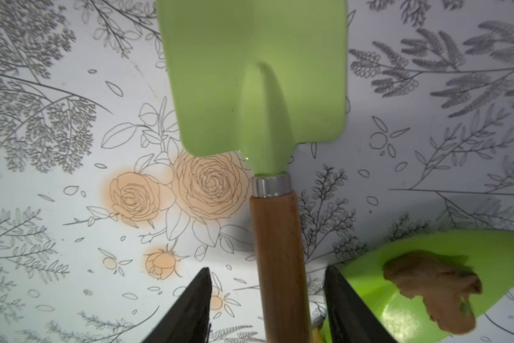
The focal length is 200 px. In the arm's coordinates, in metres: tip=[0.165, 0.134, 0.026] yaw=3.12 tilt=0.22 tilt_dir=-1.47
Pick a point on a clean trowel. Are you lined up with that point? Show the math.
Clean trowel: pixel (255, 57)
Spot straight below the gripper: (267, 278)
Offset right in the picture ≈ -0.006 m
Offset up in the picture ≈ 0.091 m
Picture right, in the arm's axes = (cos(yaw), sin(yaw)) = (cos(3.12), sin(3.12)) = (-1.000, 0.022)
Picture up, in the arm's axes = (-sin(yaw), cos(yaw)) = (-0.022, -1.000)
Move = offset right × picture right + offset up × picture up = -0.006 × (-1.000, 0.022) + 0.091 × (-0.022, -1.000) = (0.004, -0.091) m
Target = tip + move = (0.165, 0.134) + (0.004, -0.091) = (0.169, 0.043) m
Distance to move = √(0.004² + (-0.091)²) = 0.091 m
Lined up (within 0.02 m)? 0.091 ≥ 0.02, so no
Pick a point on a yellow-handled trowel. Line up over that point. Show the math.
Yellow-handled trowel: pixel (492, 250)
Spot straight below the gripper: (267, 278)
Offset right in the picture ≈ 0.104 m
Offset up in the picture ≈ 0.013 m
Picture right, in the arm's axes = (cos(yaw), sin(yaw)) = (cos(3.12), sin(3.12)) = (-1.000, 0.022)
Picture up, in the arm's axes = (-sin(yaw), cos(yaw)) = (-0.022, -1.000)
Move = offset right × picture right + offset up × picture up = 0.104 × (-1.000, 0.022) + 0.013 × (-0.022, -1.000) = (-0.104, -0.011) m
Target = tip + move = (0.165, 0.134) + (-0.104, -0.011) = (0.061, 0.123) m
Distance to move = √((-0.104)² + (-0.011)²) = 0.105 m
Lined up to begin with (within 0.02 m)? 0.105 ≥ 0.02, so no
